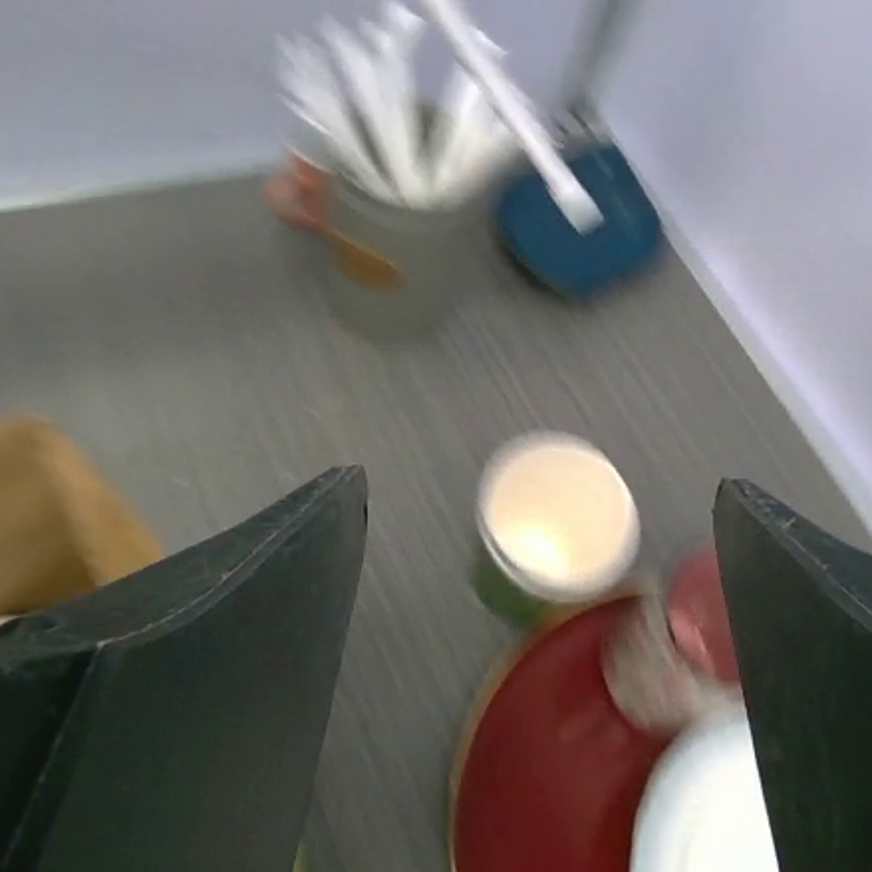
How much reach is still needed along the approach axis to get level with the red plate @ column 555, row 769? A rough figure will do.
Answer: 0.05 meters.
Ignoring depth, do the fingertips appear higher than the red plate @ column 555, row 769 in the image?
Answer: Yes.
